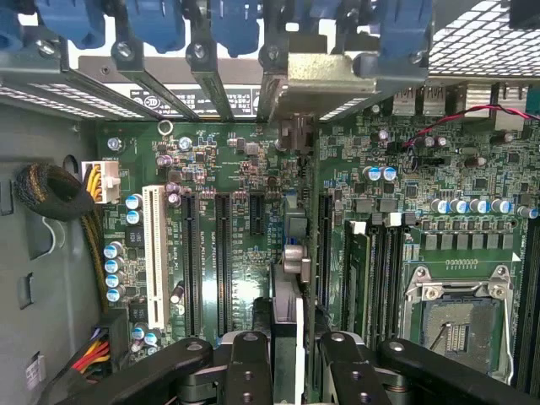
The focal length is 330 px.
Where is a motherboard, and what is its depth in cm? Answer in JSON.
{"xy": [418, 223], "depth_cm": 21.4}
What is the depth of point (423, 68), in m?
0.095
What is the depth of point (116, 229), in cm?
20.3
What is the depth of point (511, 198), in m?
0.215
